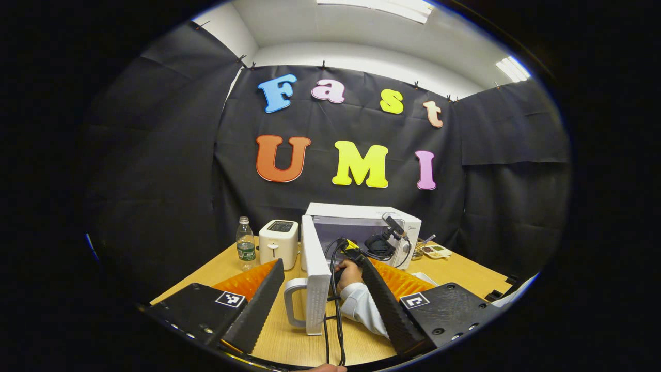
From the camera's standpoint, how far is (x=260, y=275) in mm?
109

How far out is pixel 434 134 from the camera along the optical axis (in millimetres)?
910

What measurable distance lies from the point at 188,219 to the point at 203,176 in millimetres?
265

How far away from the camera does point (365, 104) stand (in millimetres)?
928

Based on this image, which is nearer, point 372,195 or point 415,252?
point 415,252

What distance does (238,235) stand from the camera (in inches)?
17.00

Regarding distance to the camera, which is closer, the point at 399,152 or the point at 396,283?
the point at 396,283

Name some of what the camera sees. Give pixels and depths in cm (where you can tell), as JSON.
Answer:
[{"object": "white microwave oven", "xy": [361, 215], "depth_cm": 54.8}, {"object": "table", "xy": [289, 341]}, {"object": "white toaster", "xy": [279, 244], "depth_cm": 47.8}, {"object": "small compartment tray", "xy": [438, 252], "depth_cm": 62.2}, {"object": "water bottle", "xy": [245, 249]}]

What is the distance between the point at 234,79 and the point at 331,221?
120.1cm

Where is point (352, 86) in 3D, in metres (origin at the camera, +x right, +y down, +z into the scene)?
(0.180, -0.797, 0.919)

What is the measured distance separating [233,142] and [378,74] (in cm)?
117.9

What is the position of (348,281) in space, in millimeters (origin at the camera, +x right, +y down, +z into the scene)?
(48, 236, 315)

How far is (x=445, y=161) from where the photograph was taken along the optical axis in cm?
90.9

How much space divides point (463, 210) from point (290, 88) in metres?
1.529

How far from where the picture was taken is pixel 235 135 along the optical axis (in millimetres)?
798

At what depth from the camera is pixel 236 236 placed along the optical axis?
436 millimetres

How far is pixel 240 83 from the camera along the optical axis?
78.9 cm
